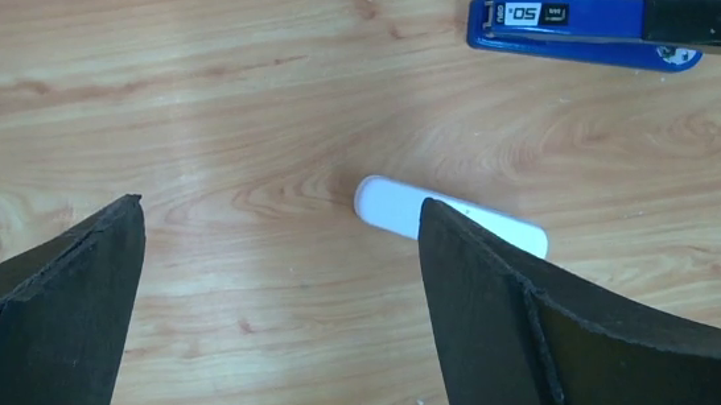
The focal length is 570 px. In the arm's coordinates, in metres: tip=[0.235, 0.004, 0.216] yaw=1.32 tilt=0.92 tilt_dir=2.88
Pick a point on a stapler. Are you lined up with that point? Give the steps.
Stapler: pixel (654, 34)
Where the gripper would land, going straight down: (275, 176)
Offset right in the picture: about 0.207 m
Offset up in the picture: about 0.082 m
Picture right, in the arm's axes = (cos(yaw), sin(yaw)) = (cos(1.32), sin(1.32)) = (0.248, 0.969)
Picture up, in the arm's axes = (-sin(yaw), cos(yaw)) = (-0.969, 0.248)
Move = offset right * picture right + offset up * picture up = 0.207 * (0.248, 0.969) + 0.082 * (-0.969, 0.248) = (-0.028, 0.221) m
Target = tip + move = (0.235, 0.004) + (-0.028, 0.221) = (0.207, 0.225) m
Length of the move = sqrt((-0.028)^2 + 0.221^2) = 0.223 m
Lined up (within 0.02 m)? 0.223 >= 0.02, so no
